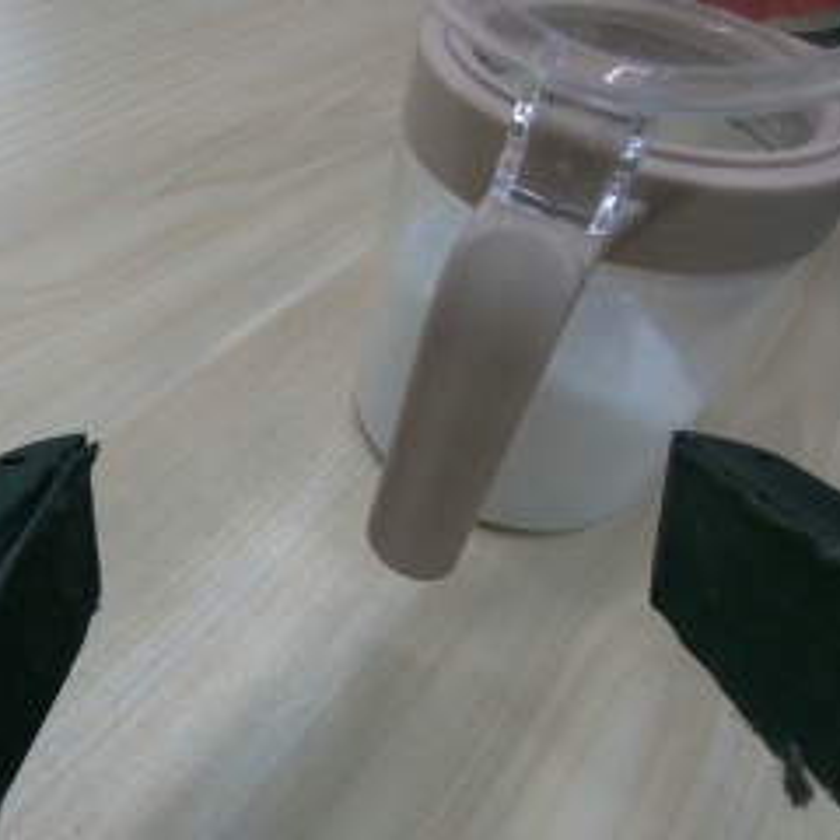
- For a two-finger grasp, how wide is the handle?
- The estimated width of the handle is 1.7 centimeters.
